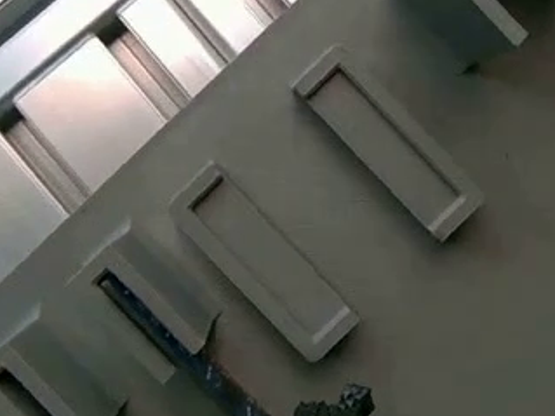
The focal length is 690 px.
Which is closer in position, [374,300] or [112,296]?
[112,296]

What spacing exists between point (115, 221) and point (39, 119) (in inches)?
1.50

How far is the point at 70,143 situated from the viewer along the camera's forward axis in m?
0.200

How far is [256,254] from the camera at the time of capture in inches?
7.40

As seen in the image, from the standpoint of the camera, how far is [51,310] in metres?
0.198

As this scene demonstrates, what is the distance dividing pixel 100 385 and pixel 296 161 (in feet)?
0.273

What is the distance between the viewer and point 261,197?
0.639 feet

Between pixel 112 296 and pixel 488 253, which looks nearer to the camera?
pixel 112 296

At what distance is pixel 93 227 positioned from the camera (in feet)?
0.644

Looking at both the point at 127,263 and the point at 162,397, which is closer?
the point at 127,263

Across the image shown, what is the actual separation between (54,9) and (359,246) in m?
0.111

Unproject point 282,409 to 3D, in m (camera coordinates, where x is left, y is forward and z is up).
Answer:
(-0.002, 0.202, -0.057)

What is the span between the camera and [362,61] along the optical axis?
0.192 m

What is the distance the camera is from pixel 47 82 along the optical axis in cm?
19.8

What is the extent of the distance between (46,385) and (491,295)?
0.123 metres

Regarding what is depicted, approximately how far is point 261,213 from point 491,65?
0.077m

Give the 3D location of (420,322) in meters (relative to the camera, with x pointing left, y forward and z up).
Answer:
(-0.041, 0.200, -0.032)

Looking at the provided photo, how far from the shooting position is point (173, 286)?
0.618 ft

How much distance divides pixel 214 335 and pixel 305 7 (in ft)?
0.315

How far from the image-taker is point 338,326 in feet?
0.615

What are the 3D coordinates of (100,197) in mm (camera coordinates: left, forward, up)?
(50, 196, 3)
